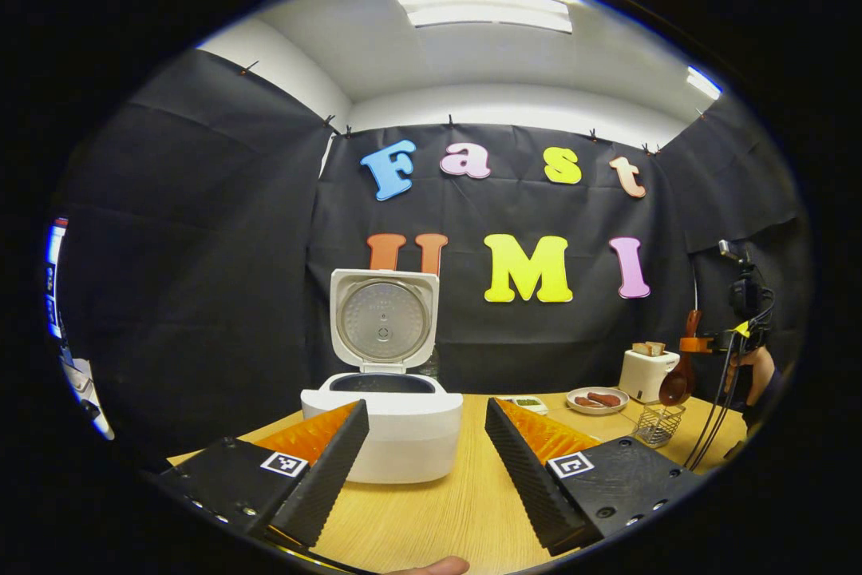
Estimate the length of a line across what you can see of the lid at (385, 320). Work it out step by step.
Actual size: about 22.1 cm
Edge pixels: (330, 319), (435, 322)
Size in the image = sqrt((435 - 330)^2 + (322 - 319)^2) = 105 px
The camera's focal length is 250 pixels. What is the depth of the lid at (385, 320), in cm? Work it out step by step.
Distance from the camera = focal length * actual size / size in the image = 250 * 22.1 / 105 = 52.6 cm
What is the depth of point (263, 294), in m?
0.708
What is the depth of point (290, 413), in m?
0.722
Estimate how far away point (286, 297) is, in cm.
79.7
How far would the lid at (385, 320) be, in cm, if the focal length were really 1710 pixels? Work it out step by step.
Distance from the camera = focal length * actual size / size in the image = 1710 * 22.1 / 105 = 359.9 cm
